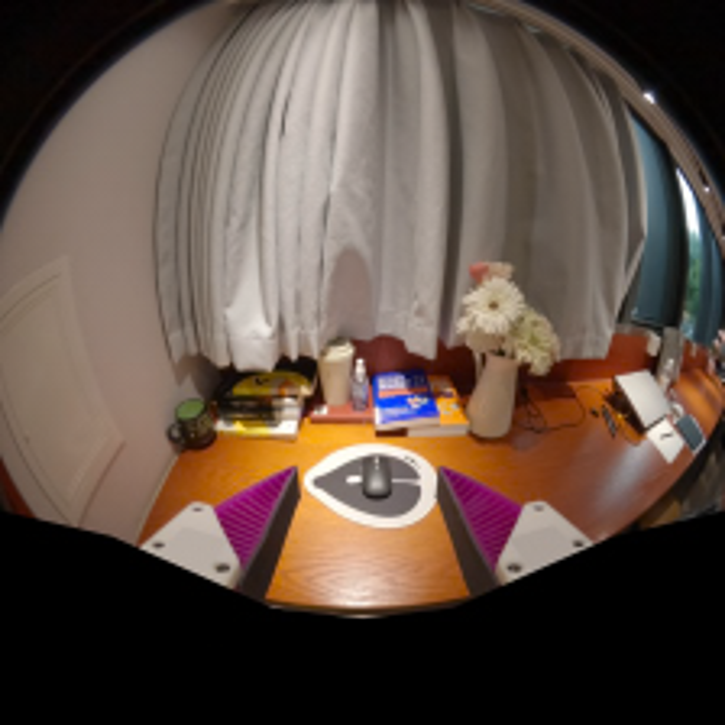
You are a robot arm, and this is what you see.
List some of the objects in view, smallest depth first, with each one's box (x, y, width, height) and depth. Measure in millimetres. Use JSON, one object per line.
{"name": "white flower", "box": [505, 307, 55, 68], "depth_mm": 477}
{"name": "white flower", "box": [456, 278, 68, 59], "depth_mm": 479}
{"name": "black computer mouse", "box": [362, 456, 30, 42], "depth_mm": 518}
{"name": "white flower", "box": [466, 330, 39, 23], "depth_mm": 518}
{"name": "gray white mouse pad", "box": [304, 443, 133, 85], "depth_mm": 530}
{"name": "green mug", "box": [168, 398, 49, 52], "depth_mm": 544}
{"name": "white flower vase", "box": [466, 353, 52, 84], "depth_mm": 589}
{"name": "orange book", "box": [408, 372, 61, 65], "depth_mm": 639}
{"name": "beige cup", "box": [317, 340, 36, 65], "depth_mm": 644}
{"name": "black cable", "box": [515, 385, 71, 49], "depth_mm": 658}
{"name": "clear spray bottle", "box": [353, 359, 16, 52], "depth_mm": 666}
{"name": "blue book", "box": [372, 369, 68, 61], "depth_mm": 688}
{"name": "orange book", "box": [307, 401, 68, 23], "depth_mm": 689}
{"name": "yellow black book", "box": [214, 356, 103, 49], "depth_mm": 693}

